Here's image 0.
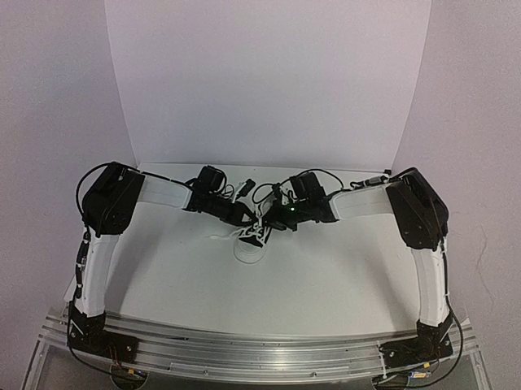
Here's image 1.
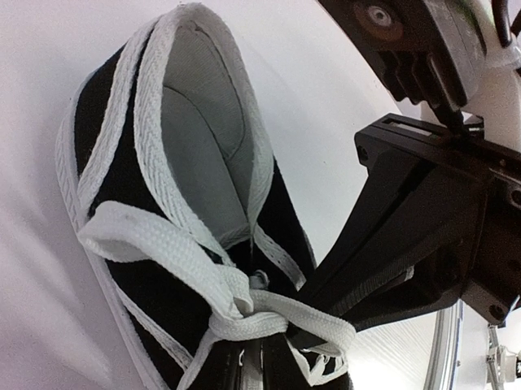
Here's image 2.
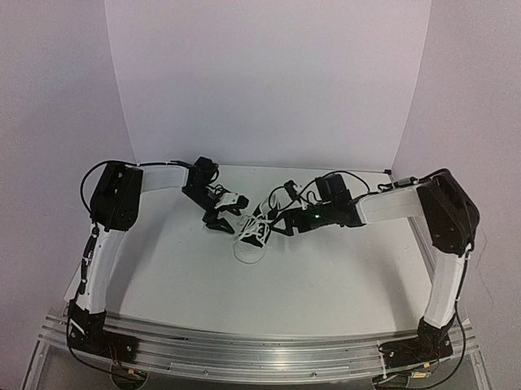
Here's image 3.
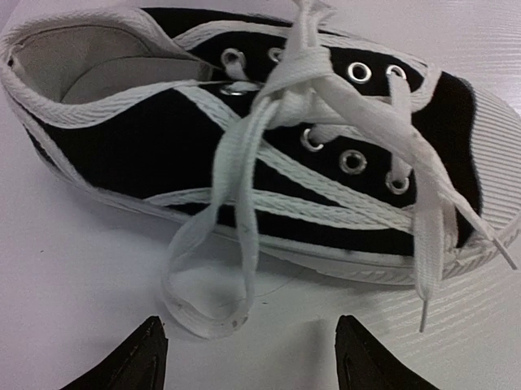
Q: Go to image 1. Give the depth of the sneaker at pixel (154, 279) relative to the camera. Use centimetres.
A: 7.5 cm.
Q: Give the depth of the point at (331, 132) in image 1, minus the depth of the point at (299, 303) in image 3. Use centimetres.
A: 16.6 cm.
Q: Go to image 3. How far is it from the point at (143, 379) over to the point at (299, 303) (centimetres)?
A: 7.1 cm.
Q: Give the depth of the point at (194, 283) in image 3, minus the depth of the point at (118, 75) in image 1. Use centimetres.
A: 5.2 cm.
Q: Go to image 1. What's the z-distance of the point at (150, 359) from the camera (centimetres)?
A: 7.8 cm.
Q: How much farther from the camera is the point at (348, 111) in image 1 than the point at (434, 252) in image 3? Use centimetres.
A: 25.7 cm.
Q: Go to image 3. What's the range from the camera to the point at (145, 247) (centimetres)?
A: 13.0 cm.
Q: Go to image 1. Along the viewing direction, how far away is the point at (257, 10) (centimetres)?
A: 28.6 cm.
